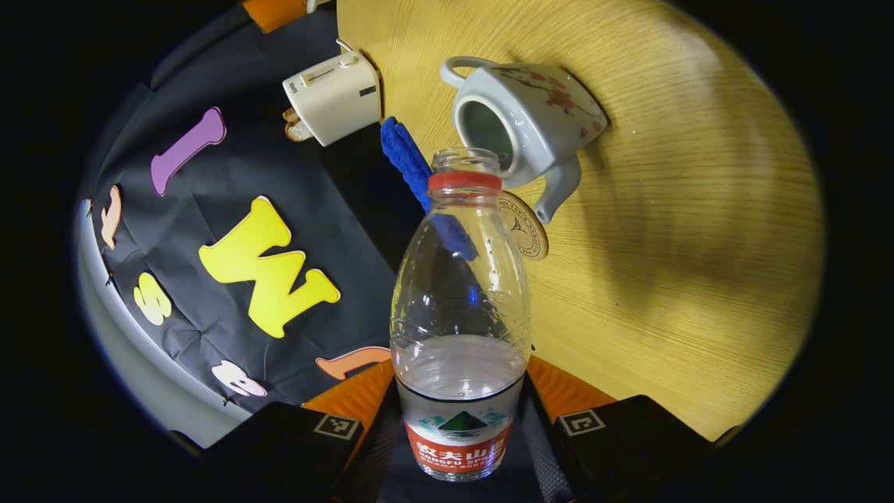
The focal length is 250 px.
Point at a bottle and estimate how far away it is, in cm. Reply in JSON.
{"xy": [461, 291], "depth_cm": 7.9}
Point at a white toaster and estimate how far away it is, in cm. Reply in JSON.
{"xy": [332, 90], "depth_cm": 26.0}
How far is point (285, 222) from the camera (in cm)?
46.9
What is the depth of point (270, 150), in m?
0.408
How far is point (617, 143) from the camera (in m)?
0.117
